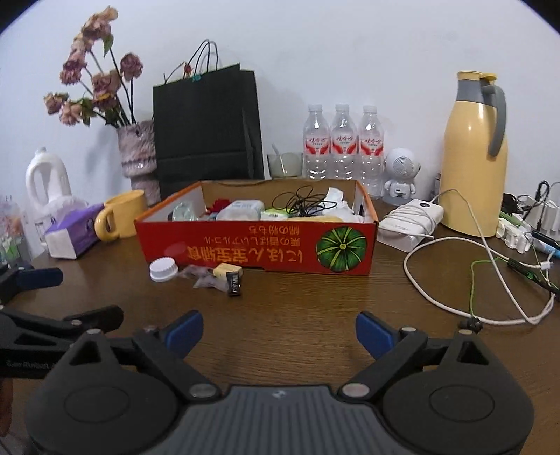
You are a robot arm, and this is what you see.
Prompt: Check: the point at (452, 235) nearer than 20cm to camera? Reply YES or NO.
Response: NO.

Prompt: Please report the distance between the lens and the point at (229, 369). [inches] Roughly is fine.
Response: 8in.

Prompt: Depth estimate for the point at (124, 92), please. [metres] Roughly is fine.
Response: 0.52m.

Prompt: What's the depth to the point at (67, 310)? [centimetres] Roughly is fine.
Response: 27cm.

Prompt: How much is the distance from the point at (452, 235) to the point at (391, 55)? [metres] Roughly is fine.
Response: 0.44m.

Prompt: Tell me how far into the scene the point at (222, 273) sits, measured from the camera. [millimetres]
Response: 316mm.

